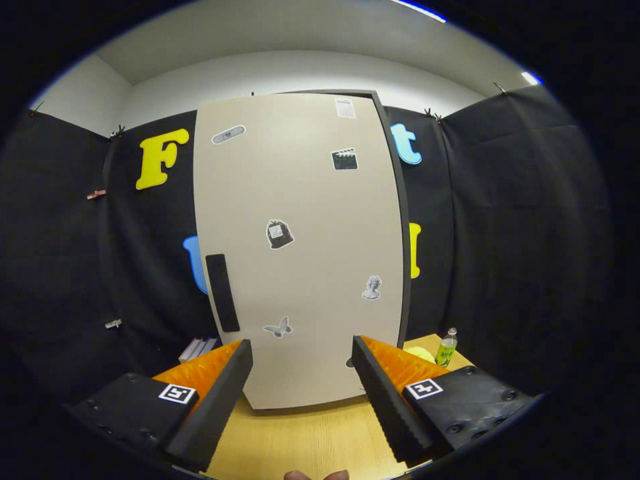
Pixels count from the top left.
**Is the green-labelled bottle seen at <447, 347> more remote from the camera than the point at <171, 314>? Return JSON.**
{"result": false}

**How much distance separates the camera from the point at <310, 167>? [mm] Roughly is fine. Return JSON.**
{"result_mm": 352}

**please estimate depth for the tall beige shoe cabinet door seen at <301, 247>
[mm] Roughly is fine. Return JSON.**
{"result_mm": 356}

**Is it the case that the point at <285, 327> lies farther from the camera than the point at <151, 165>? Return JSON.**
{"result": false}

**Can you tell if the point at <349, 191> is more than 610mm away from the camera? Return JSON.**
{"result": false}

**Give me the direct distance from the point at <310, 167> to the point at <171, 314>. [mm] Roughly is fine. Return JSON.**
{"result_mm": 895}

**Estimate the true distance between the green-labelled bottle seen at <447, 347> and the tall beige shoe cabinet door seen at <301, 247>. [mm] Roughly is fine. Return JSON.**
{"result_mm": 683}

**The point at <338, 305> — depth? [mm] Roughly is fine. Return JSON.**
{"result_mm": 378}

